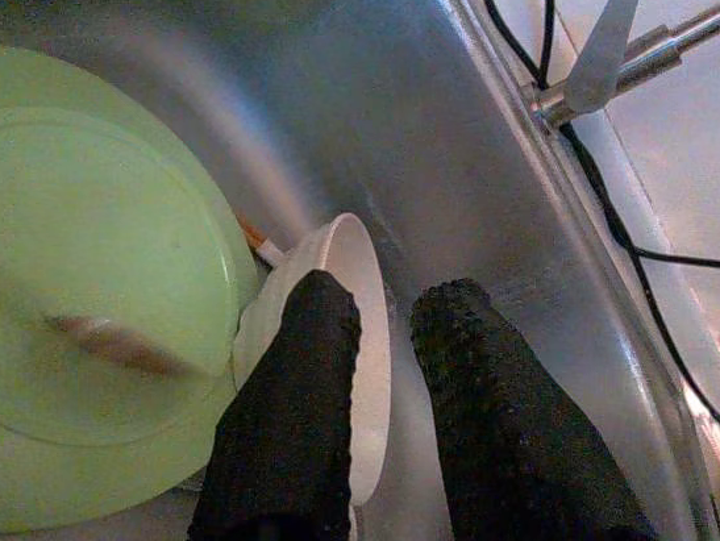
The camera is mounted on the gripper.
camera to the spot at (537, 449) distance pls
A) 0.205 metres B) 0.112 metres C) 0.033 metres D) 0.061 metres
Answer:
D
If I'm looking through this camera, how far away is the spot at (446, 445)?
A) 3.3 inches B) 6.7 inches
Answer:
A
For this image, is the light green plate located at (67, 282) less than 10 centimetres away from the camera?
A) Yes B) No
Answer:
B
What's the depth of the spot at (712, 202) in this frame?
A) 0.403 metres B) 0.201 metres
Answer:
A
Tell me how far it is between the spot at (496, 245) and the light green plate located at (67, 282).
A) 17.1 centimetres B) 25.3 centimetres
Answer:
B
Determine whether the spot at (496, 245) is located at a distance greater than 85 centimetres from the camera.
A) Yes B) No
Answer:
B
